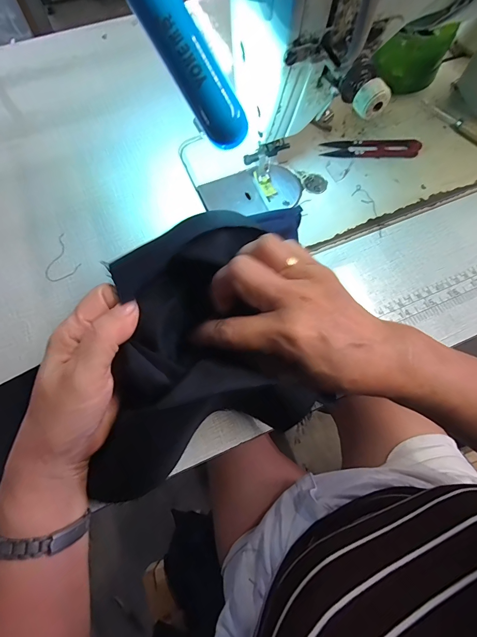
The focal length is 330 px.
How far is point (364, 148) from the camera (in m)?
0.343
